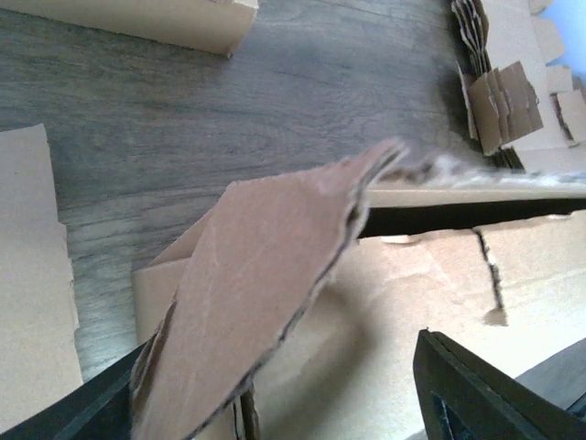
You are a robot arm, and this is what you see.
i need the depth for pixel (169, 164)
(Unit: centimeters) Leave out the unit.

26.5

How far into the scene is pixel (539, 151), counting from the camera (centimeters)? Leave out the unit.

52.7

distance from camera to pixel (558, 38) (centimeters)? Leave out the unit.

59.2

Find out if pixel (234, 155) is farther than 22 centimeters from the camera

Yes

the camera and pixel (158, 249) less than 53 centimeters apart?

Yes

